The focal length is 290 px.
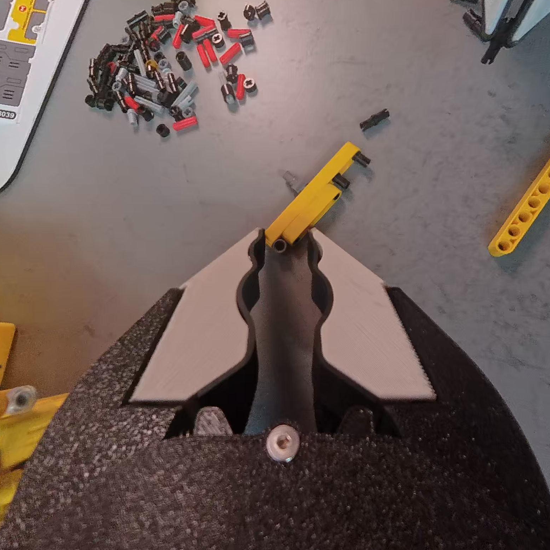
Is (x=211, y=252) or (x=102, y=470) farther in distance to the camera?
(x=211, y=252)

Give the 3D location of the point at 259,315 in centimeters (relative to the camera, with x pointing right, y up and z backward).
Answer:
(-0.8, -2.2, -15.7)

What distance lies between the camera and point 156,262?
0.178 m

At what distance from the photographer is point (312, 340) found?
0.486 feet

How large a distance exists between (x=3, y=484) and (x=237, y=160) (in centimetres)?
16.4

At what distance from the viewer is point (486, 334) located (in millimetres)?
128

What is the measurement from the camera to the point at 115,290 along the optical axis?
0.598 ft

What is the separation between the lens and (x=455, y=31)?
148mm

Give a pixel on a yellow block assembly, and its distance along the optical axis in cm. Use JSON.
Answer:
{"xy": [314, 198], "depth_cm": 14.9}

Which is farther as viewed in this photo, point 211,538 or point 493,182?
point 493,182

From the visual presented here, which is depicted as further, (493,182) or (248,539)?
(493,182)

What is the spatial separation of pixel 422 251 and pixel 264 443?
0.122 metres

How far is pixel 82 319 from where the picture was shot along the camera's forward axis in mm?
185

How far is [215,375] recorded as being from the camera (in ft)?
0.229

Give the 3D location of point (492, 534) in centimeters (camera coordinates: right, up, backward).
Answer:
(3.2, -3.8, -4.2)

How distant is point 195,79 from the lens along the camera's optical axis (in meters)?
0.188

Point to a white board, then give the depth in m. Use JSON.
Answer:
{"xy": [43, 76], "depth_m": 0.217}

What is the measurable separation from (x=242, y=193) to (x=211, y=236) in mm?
32
